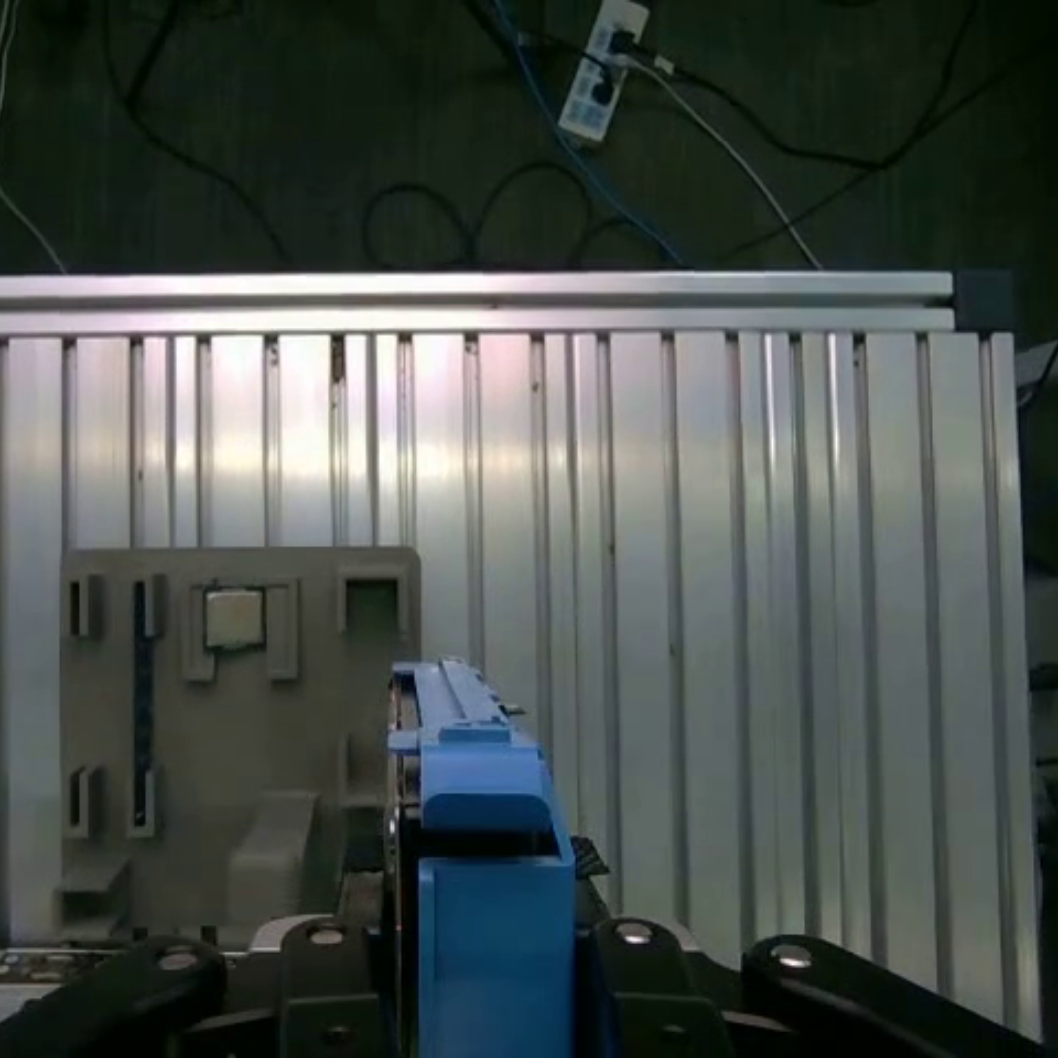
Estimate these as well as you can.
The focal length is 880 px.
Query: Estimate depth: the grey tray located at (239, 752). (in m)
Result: Approximately 0.505 m.
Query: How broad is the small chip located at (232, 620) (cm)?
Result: Roughly 3.3 cm.
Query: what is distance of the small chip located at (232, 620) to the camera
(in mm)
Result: 499 mm or so.
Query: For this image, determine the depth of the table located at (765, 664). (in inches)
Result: The depth is 20.7 in.
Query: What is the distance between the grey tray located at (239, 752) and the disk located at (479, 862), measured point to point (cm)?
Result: It's about 40.9 cm.
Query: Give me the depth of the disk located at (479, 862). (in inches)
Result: It's 4.7 in away.
